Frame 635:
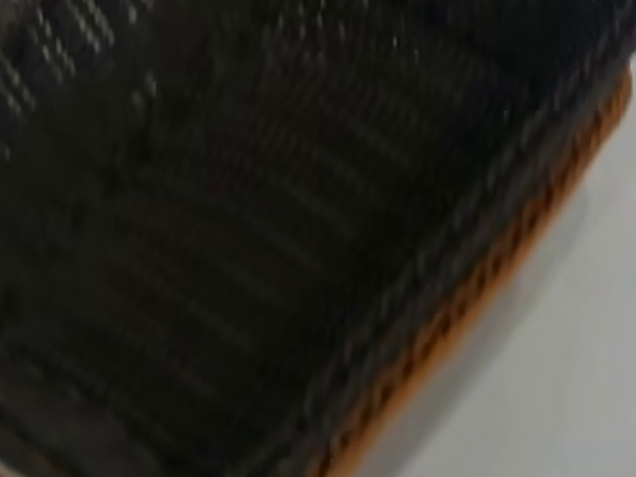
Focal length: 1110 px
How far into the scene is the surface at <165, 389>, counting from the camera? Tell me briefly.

I'd estimate 47.8 cm.

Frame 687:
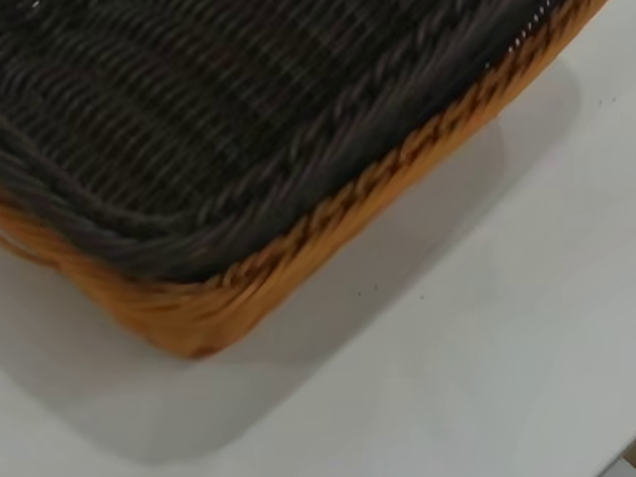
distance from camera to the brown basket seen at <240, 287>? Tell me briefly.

Somewhere near 38.0 cm.

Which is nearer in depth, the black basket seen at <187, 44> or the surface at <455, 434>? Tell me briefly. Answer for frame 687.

The surface at <455, 434>, it seems.

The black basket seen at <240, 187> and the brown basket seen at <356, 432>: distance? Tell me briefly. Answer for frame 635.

They're about 17.3 cm apart.

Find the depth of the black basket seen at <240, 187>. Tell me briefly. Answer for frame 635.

52.8 cm, roughly.

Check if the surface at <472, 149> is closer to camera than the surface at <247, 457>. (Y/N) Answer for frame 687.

N

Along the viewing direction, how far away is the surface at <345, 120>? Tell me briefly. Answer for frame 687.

I'd estimate 38.3 cm.

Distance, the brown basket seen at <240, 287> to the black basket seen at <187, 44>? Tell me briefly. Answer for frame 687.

About 17.8 cm apart.

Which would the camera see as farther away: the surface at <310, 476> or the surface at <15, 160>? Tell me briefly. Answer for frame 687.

The surface at <310, 476> is further away.

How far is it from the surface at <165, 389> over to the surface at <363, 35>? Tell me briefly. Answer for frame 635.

Close to 21.7 cm.

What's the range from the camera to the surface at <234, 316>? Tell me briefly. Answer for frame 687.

About 39.1 cm.

